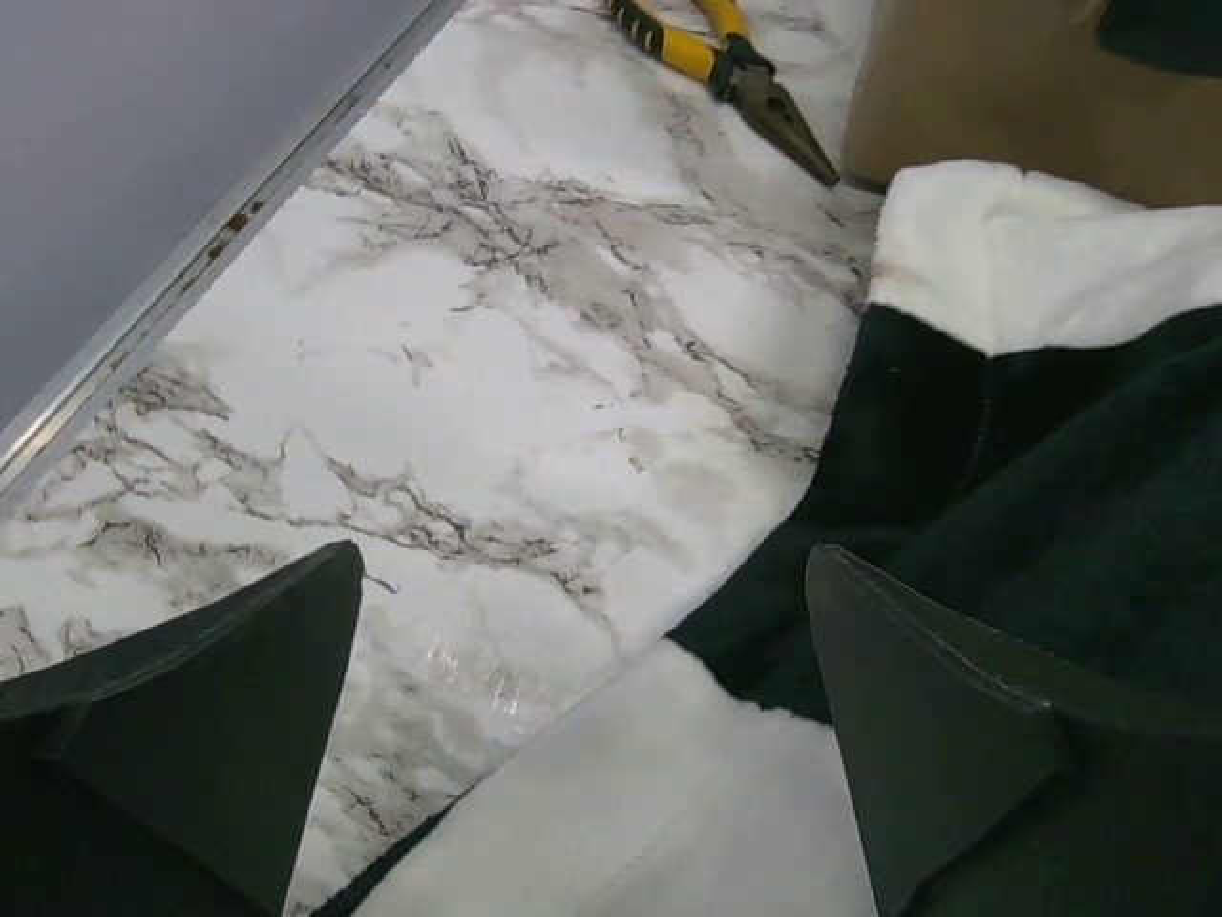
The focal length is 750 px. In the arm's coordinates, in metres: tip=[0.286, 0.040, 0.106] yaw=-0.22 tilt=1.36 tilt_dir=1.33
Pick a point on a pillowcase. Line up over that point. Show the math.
Pillowcase: pixel (993, 440)
Spot straight below the gripper: (574, 666)
Error right in the picture ≈ 0.122 m
Error up in the picture ≈ 0.057 m
Picture right, in the arm's axes = (cos(yaw), sin(yaw)) = (cos(-0.22), sin(-0.22)) = (0.976, -0.218)
Picture up, in the arm's axes = (-sin(yaw), cos(yaw)) = (0.218, 0.976)
Move = error right × picture right + error up × picture up = 0.122 × (0.976, -0.218) + 0.057 × (0.218, 0.976) = (0.131, 0.029) m
Goal = tip + move = (0.286, 0.040) + (0.131, 0.029) = (0.417, 0.069) m
Length of the move = √(0.131² + 0.029²) = 0.134 m
Already lined up (within 0.02 m)? 0.134 ≥ 0.02, so no
